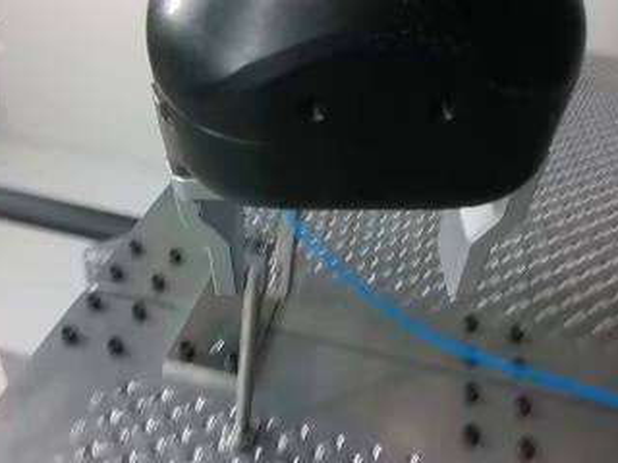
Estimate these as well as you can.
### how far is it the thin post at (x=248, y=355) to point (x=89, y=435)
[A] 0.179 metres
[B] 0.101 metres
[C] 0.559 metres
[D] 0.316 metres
B

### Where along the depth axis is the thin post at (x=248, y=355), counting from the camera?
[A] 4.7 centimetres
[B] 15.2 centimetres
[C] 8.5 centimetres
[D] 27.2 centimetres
D

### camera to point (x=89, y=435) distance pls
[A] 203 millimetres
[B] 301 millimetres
B

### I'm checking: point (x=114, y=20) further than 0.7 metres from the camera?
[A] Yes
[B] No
A

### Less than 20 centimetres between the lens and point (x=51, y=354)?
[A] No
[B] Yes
A

